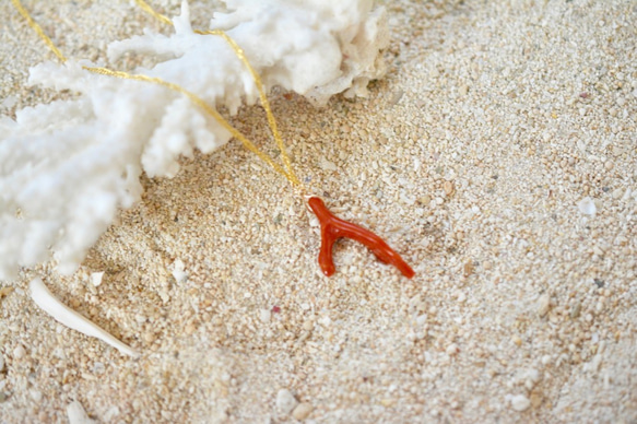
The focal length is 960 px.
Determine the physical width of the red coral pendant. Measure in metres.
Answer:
roughly 0.013 meters
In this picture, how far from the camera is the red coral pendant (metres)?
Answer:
roughly 0.211 meters
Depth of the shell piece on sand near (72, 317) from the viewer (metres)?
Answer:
roughly 0.210 meters
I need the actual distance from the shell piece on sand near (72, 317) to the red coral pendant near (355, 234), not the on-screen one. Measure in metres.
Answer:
roughly 0.064 meters
